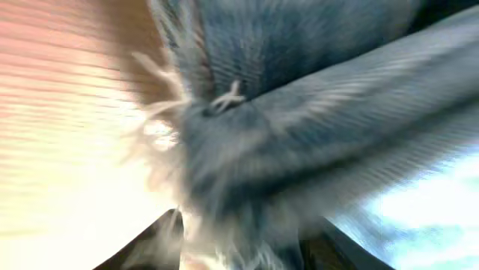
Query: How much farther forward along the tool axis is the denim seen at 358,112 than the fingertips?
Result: around 0.035 meters
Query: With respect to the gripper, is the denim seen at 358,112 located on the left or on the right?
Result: right
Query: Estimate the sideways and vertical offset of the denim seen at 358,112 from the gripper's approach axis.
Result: 0.055 meters to the right; 0.032 meters up
